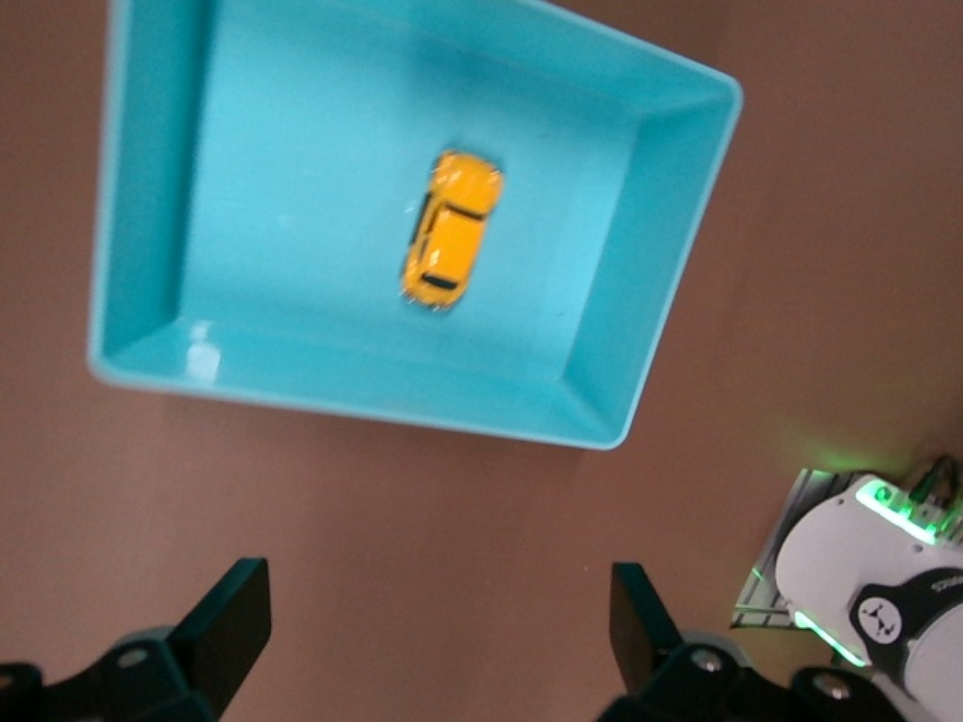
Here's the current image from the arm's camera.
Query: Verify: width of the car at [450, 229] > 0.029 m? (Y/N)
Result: Y
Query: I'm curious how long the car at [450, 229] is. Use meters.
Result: around 0.106 m
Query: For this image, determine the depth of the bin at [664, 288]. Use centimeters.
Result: around 38.1 cm
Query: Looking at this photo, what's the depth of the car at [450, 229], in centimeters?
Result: around 38.9 cm
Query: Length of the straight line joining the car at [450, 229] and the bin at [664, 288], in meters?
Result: around 0.146 m
